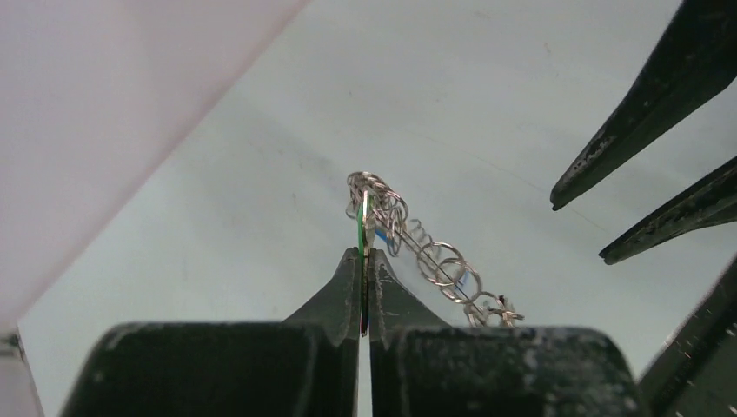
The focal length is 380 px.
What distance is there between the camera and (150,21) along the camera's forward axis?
53.6 centimetres

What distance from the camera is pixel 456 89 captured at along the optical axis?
50.0 centimetres

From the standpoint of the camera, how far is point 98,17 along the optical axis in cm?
49.4

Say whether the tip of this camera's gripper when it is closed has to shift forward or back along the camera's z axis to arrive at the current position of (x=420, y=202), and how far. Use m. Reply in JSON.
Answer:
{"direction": "forward", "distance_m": 0.312}

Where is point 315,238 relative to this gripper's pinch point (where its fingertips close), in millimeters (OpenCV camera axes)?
(-71, 20, 346)

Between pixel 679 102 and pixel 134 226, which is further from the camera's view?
pixel 134 226

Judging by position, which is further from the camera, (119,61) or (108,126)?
(108,126)

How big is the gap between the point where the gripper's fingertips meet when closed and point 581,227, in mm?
327

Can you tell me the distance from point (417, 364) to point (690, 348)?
0.415 metres

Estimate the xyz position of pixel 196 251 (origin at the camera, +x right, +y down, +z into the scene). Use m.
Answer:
(-0.261, 0.064, 0.559)

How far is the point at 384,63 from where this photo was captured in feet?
1.838

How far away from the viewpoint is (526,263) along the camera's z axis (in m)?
0.394

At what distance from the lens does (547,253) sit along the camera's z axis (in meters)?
0.391

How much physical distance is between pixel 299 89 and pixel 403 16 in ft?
0.653

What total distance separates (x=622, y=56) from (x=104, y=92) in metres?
0.699

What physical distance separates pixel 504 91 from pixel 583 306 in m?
0.271

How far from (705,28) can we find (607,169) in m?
0.047

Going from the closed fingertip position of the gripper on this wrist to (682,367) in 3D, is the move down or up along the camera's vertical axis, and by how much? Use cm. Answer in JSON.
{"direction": "down", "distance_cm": 11.9}

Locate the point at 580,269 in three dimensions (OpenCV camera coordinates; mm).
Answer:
(211, 61, 376)

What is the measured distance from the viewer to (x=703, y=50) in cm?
9.5

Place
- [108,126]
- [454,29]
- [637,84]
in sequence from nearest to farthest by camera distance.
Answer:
[637,84]
[454,29]
[108,126]

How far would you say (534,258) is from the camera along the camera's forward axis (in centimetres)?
39.3

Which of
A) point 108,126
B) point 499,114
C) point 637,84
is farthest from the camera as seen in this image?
point 108,126

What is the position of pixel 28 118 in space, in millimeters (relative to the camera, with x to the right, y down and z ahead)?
(-465, -123, 503)

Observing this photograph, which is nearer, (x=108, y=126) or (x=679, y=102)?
(x=679, y=102)

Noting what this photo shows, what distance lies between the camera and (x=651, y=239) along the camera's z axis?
113 mm

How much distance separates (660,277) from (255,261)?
464 millimetres
